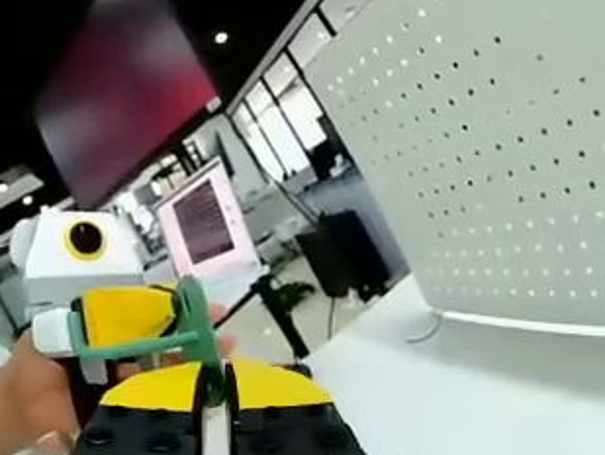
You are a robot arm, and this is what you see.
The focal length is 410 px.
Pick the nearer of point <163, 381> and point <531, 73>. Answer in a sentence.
From the camera's viewpoint, the closer of point <163, 381> and point <531, 73> is point <163, 381>.

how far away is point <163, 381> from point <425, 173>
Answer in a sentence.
From point <425, 173> to point <163, 381> it is 14.9 inches.

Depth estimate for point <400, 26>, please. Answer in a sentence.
The distance between the camera and point <400, 26> comes out to 13.1 inches.

